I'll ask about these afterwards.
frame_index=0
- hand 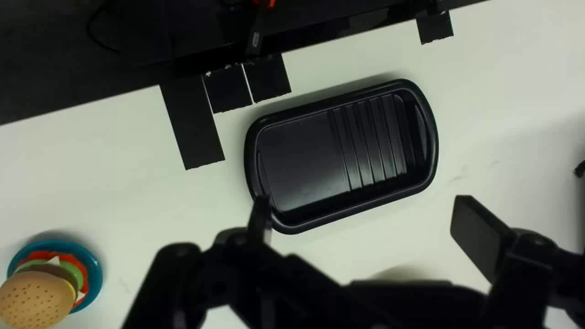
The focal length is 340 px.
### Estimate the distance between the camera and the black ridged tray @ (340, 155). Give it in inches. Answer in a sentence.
The black ridged tray @ (340, 155) appears at a camera distance of 17.7 inches.

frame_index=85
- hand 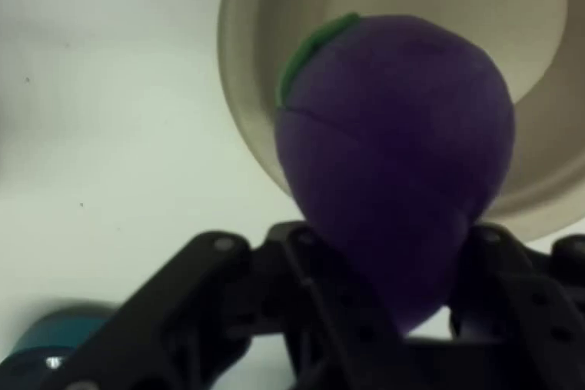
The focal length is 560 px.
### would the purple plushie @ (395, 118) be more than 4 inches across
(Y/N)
N

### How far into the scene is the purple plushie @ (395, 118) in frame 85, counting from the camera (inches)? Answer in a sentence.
Along the camera's viewing axis, the purple plushie @ (395, 118) in frame 85 is 4.9 inches out.

